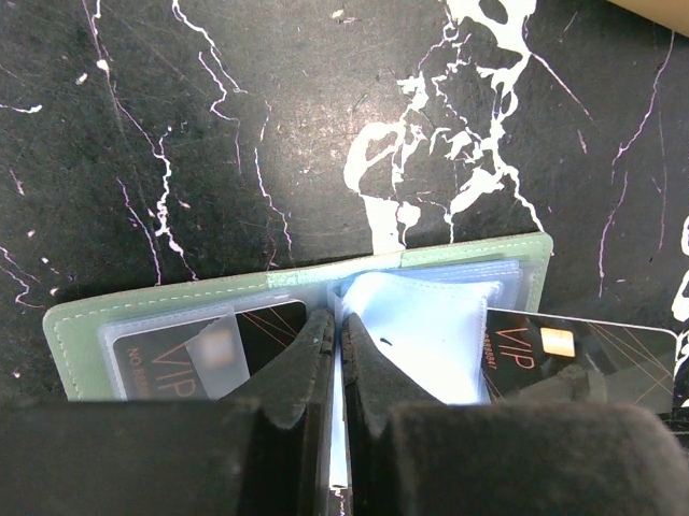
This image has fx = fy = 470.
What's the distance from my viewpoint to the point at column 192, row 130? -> About 11.3 cm.
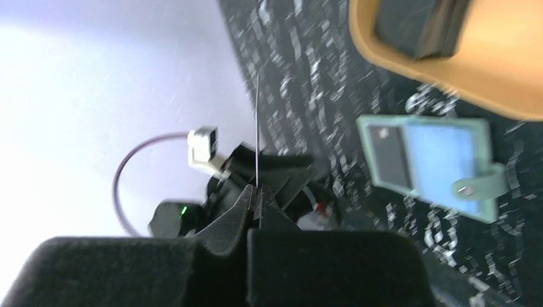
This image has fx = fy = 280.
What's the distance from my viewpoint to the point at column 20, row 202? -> About 68.0 cm.
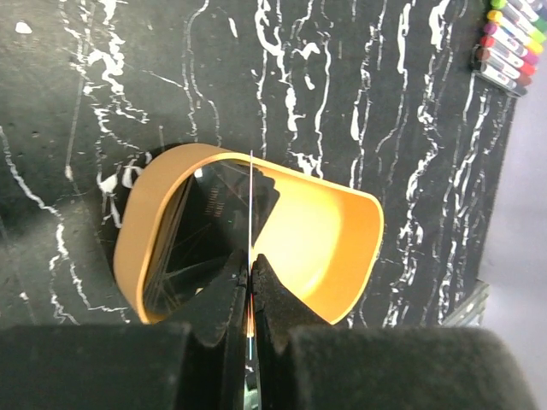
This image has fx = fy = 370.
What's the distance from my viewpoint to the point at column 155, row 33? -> About 17.6 cm.
